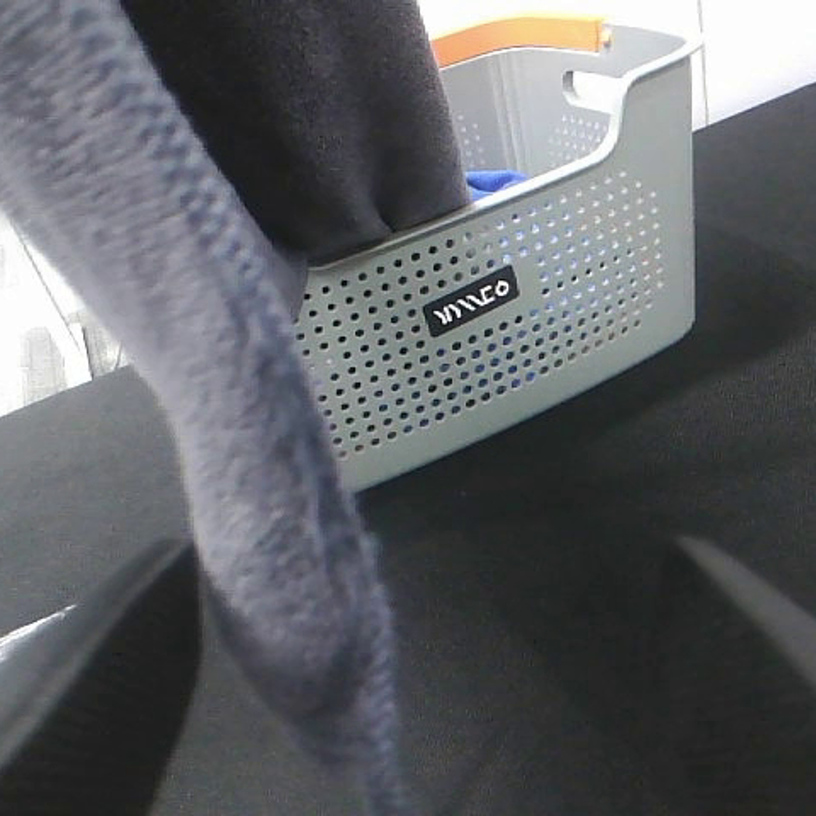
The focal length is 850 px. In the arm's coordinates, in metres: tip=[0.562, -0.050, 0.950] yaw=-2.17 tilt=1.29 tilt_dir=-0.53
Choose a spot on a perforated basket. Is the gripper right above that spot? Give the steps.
Perforated basket: at (529, 306)
Going straight down, the gripper lands: below the picture
Offset right in the picture ≈ 0.028 m
Offset up in the picture ≈ 0.333 m
Picture right, in the arm's axes = (cos(yaw), sin(yaw)) = (cos(-2.17), sin(-2.17)) = (-0.564, -0.826)
Picture up, in the arm's axes = (-sin(yaw), cos(yaw)) = (0.826, -0.564)
Move = offset right · picture right + offset up · picture up = 0.028 · (-0.564, -0.826) + 0.333 · (0.826, -0.564) = (0.259, -0.211) m
Goal = tip + move = (0.562, -0.050) + (0.259, -0.211) = (0.821, -0.261) m
Distance to move = √(0.259² + (-0.211)²) = 0.334 m
Lined up (within 0.02 m)? 0.334 ≥ 0.02, so no
